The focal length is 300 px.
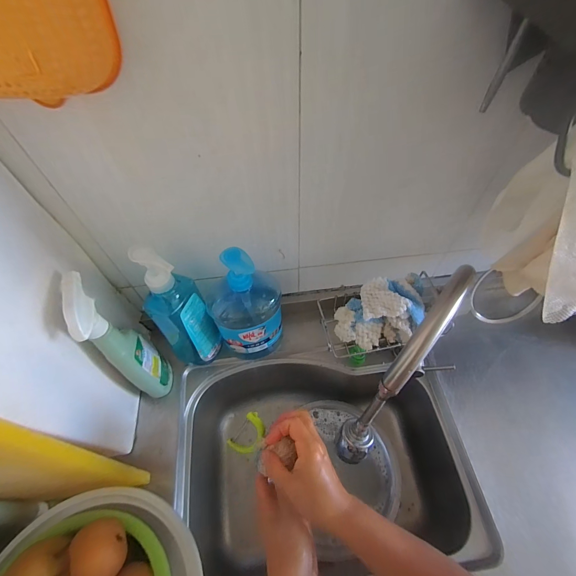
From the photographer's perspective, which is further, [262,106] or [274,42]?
[262,106]

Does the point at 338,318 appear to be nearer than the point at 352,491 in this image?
Yes

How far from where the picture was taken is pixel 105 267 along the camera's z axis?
51.4cm

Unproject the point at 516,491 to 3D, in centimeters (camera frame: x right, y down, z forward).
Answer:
(38.7, 34.5, 46.3)

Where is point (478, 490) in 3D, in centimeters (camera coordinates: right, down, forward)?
(32.2, 34.3, 46.7)

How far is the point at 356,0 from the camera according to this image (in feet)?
0.949

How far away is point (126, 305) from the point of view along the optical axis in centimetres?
57.7

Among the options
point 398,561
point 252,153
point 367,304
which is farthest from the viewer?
point 367,304

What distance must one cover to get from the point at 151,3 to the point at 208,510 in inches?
29.98

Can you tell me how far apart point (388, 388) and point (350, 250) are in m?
0.289

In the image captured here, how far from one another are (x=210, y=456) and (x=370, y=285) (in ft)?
1.675

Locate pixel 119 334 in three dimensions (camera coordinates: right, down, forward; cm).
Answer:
(-24.6, 7.2, 45.9)

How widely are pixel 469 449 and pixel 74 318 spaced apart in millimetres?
639

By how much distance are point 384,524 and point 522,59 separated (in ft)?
1.563

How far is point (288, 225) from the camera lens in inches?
19.34

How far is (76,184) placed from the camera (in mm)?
409

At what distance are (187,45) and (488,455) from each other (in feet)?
2.328

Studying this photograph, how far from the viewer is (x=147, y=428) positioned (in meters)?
0.548

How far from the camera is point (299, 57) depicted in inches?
12.42

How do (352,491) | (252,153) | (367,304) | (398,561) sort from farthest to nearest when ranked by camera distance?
1. (352,491)
2. (367,304)
3. (252,153)
4. (398,561)

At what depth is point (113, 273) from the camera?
524 mm

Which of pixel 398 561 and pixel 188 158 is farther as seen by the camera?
pixel 188 158

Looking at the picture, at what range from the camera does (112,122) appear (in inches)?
14.01
